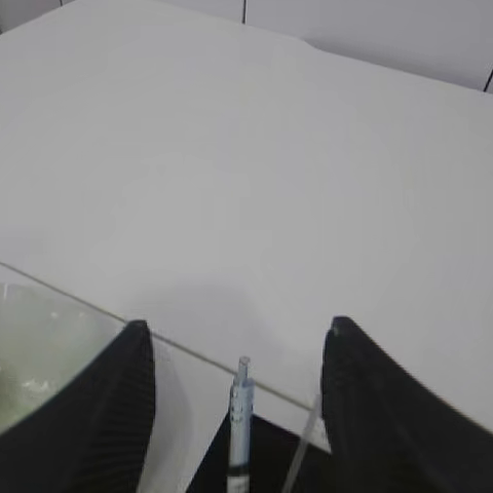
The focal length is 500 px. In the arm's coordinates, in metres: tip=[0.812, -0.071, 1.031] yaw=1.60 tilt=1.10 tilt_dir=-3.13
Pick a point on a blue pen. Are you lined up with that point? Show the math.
Blue pen: pixel (239, 421)
Spot straight below the gripper: (223, 483)
Offset right in the picture ~ 0.007 m
Offset up in the picture ~ 0.023 m
Picture right, in the arm's axes = (cos(yaw), sin(yaw)) = (cos(1.60), sin(1.60)) = (-0.029, 1.000)
Picture up, in the arm's axes = (-sin(yaw), cos(yaw)) = (-1.000, -0.029)
Move = offset right * picture right + offset up * picture up = 0.007 * (-0.029, 1.000) + 0.023 * (-1.000, -0.029) = (-0.023, 0.006) m
New position = tip + move = (0.812, -0.071) + (-0.023, 0.006) = (0.789, -0.065) m
Distance to move = sqrt((-0.023)**2 + 0.006**2) = 0.024 m
Lined up (within 0.02 m)? 0.024 >= 0.02, so no
